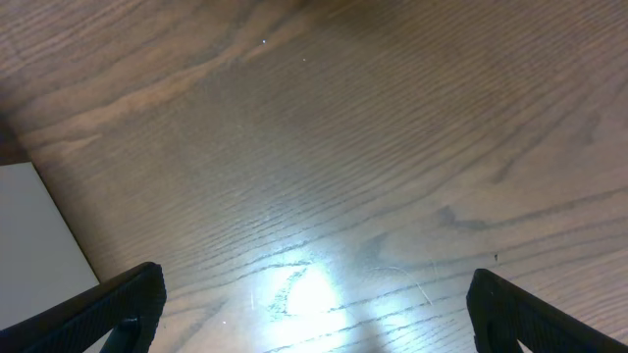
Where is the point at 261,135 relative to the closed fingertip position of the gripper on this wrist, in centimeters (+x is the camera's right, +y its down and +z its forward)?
(-4.1, -6.8, 17.3)

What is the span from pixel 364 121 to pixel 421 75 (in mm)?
57

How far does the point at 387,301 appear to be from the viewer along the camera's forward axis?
286 mm

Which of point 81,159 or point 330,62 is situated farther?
point 81,159

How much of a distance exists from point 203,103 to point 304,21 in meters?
0.106

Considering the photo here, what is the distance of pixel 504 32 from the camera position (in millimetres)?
245

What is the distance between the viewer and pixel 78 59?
264 mm

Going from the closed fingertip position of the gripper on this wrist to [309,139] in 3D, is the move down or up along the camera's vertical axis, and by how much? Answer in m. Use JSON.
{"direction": "up", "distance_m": 0.064}

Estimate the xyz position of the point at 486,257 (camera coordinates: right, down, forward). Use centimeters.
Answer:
(15.2, 7.2, 27.5)

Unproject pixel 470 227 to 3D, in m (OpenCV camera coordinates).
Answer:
(0.137, 0.045, 0.272)

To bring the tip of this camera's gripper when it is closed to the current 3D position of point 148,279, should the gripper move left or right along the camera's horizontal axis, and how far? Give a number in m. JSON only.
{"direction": "left", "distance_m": 0.045}

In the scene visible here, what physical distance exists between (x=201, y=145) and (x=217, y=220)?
0.067 metres

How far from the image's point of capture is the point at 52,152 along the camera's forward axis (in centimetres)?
27.8

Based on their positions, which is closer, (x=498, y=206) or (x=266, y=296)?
(x=498, y=206)

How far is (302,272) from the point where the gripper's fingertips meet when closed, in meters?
0.198

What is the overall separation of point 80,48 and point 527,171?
38.5cm

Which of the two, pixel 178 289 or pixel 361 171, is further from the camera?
pixel 178 289

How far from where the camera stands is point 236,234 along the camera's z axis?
0.283 meters

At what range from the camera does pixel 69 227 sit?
28.8 cm

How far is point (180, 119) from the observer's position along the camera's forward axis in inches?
10.56

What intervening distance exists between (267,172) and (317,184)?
44mm

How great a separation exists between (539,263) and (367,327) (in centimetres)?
16.0

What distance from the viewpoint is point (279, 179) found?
273 mm

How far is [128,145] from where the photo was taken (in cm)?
27.4

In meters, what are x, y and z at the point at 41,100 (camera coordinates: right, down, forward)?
(-0.232, -0.064, 0.271)
